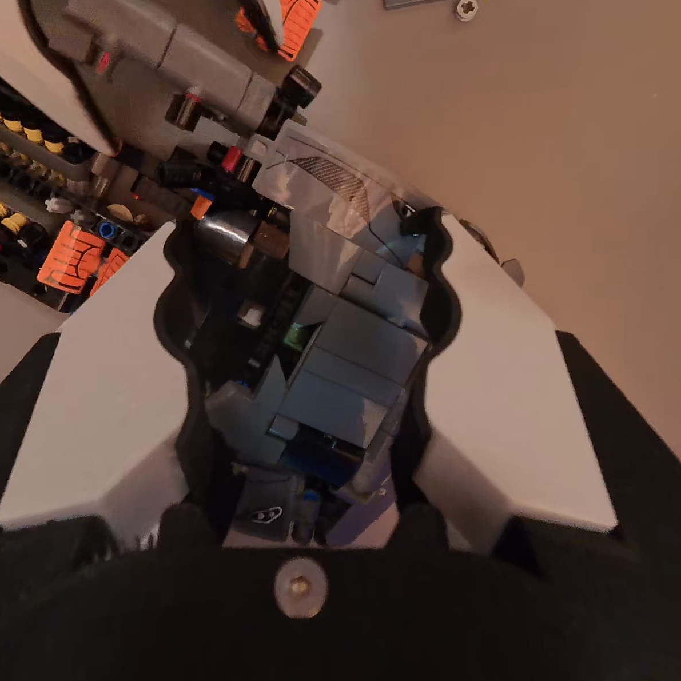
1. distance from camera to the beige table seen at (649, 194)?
17.7 centimeters
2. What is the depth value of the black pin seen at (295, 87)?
12.6 centimeters
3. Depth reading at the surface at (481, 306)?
10.0 centimeters
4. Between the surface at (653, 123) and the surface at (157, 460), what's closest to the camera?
the surface at (157, 460)
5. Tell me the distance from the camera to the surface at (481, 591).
5.6 centimeters
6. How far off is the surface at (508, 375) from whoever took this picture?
8.5 centimeters
